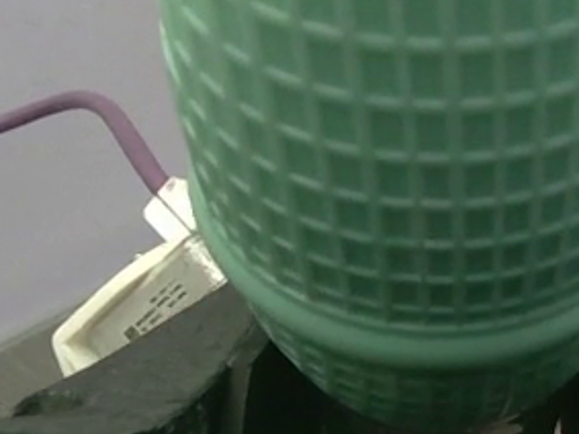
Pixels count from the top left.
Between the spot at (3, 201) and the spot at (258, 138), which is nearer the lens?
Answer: spot at (258, 138)
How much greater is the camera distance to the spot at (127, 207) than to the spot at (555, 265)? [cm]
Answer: 80.8
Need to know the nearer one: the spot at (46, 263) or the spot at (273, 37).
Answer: spot at (273, 37)
